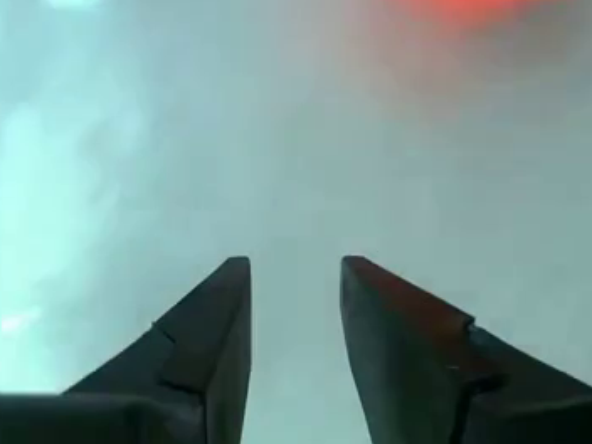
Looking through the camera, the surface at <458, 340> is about 0.07 meters away.
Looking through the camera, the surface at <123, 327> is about 0.25 meters away.
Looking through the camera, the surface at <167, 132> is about 0.26 meters away.
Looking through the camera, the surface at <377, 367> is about 0.09 meters away.
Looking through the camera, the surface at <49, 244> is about 0.24 meters away.
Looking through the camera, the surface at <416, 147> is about 0.31 meters away.
